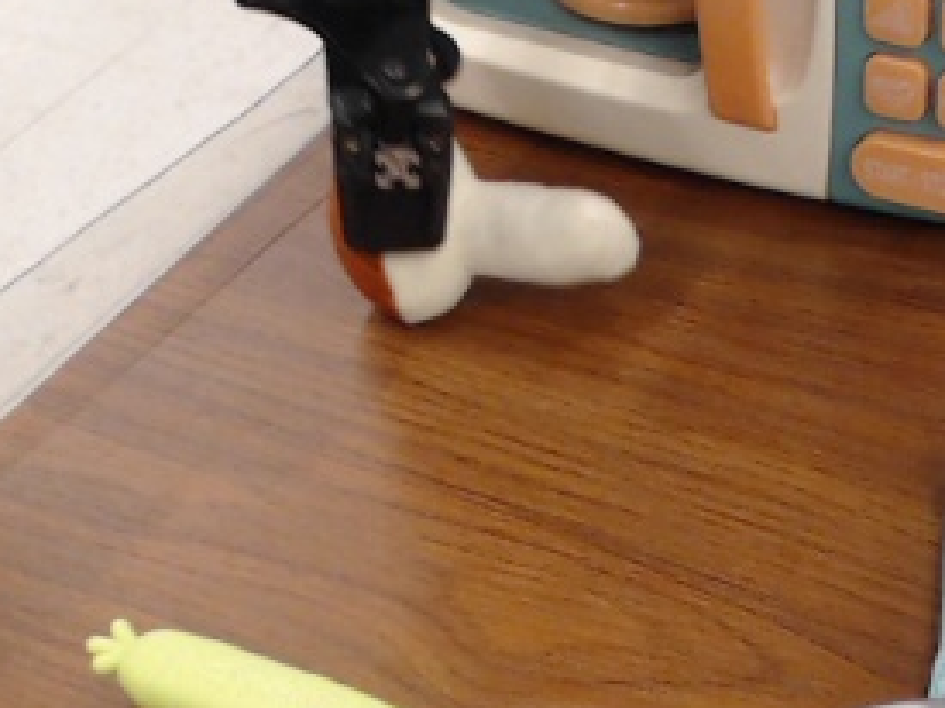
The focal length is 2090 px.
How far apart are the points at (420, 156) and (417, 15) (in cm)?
3.3
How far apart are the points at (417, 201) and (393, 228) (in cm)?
1.1
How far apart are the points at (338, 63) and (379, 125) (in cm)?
8.0
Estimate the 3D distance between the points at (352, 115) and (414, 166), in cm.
1.9
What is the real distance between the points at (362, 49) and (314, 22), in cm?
1.6
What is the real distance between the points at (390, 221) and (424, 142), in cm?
3.5
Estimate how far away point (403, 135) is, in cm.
50.1
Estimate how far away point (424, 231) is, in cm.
54.3
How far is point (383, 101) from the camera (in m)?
0.488
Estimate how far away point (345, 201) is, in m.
0.522
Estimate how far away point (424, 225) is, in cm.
54.2
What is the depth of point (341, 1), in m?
0.503
